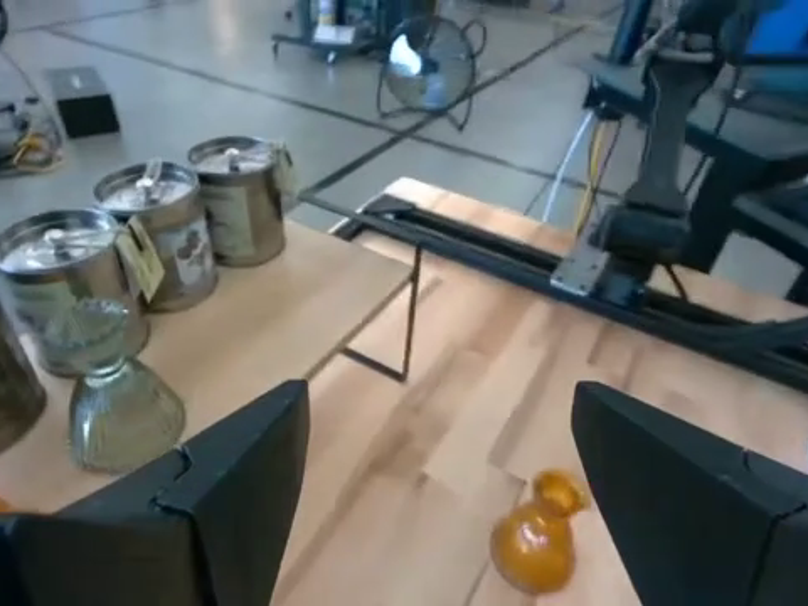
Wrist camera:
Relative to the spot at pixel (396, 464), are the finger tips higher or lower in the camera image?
The finger tips are higher in the camera image.
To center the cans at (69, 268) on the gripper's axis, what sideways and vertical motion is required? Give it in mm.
You'd move 205 millimetres left and 33 millimetres down.
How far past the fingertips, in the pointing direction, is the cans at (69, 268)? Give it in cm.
About 21.6 centimetres.
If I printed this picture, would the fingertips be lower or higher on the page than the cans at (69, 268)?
The fingertips are lower in the picture.
